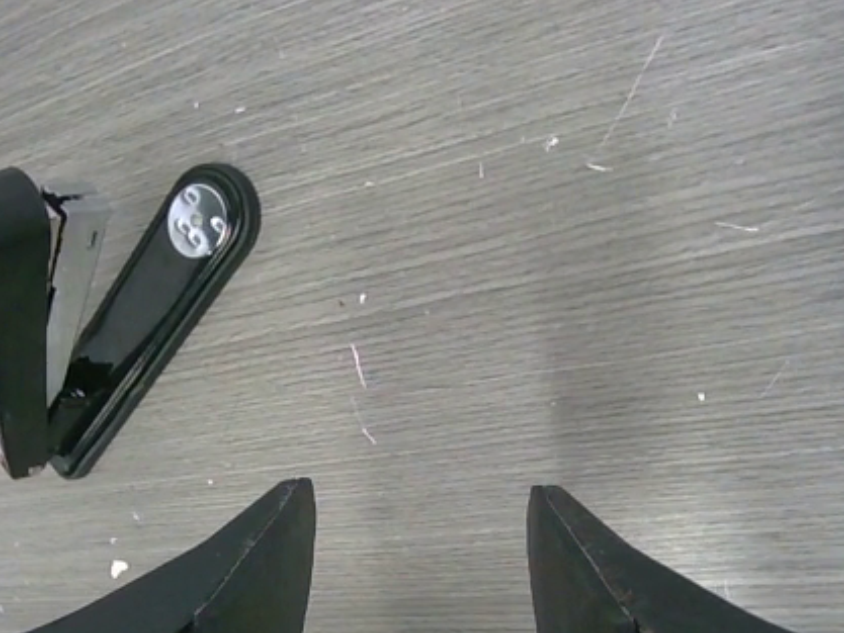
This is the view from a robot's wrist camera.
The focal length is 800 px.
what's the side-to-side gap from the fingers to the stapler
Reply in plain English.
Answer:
Should be 143 millimetres left.
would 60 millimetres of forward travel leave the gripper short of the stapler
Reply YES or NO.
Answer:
YES
